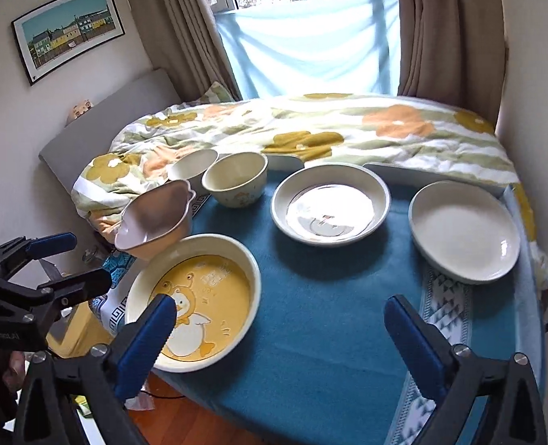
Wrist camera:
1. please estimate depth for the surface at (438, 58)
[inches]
Around 32.1 inches.
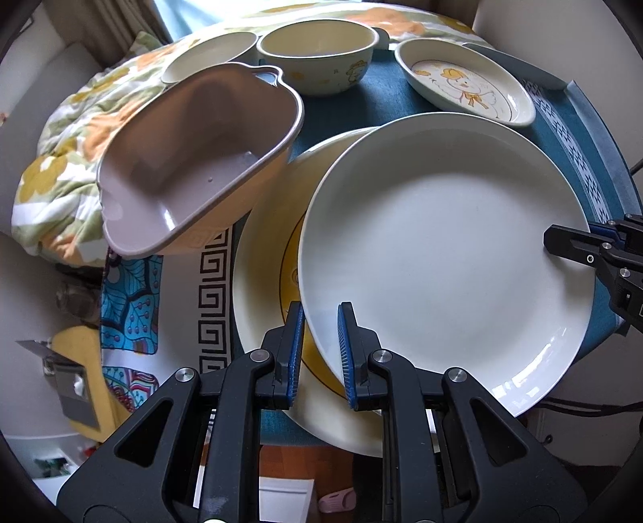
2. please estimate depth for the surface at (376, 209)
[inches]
Around 5.7 inches.
